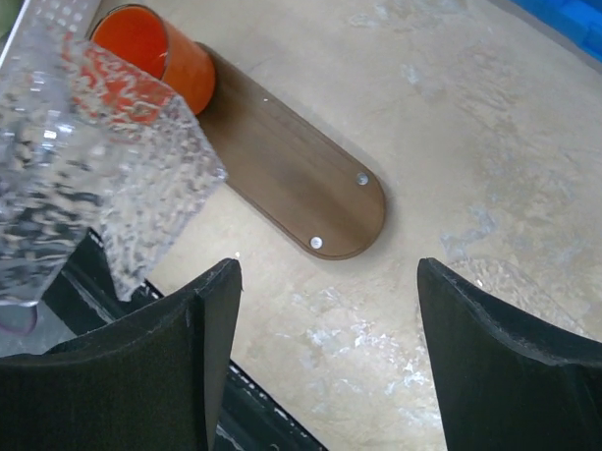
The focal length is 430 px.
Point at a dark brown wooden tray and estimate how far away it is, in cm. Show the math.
Position in the image: (302, 181)
Opposite edges: (206, 109), (375, 239)
Span in the image = √((375 − 206)² + (239 − 109)²) = 213 px
Physical span ≈ 22.2 cm
Depth = focal length × physical span ÷ span in the image = 430 × 22.2 ÷ 213 = 44.8 cm
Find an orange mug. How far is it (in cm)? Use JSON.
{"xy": [133, 32], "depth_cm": 40.1}
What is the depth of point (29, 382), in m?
0.046
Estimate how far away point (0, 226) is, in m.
0.173
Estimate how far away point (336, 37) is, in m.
0.440
